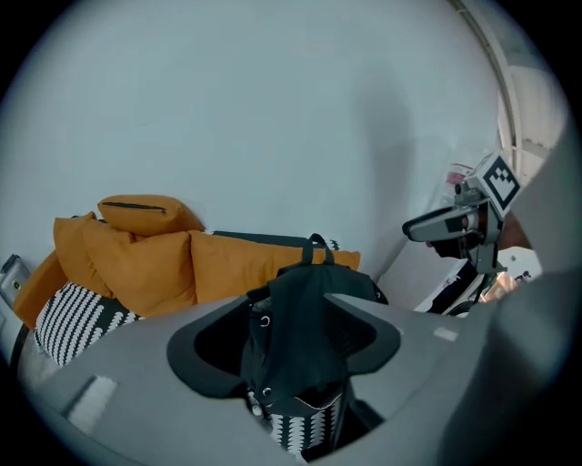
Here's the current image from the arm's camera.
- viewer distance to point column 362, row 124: 14 inches
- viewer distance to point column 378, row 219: 23 inches
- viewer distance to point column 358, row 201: 20 inches
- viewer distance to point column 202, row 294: 13 inches
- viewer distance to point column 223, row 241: 14 inches
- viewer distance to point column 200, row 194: 16 inches
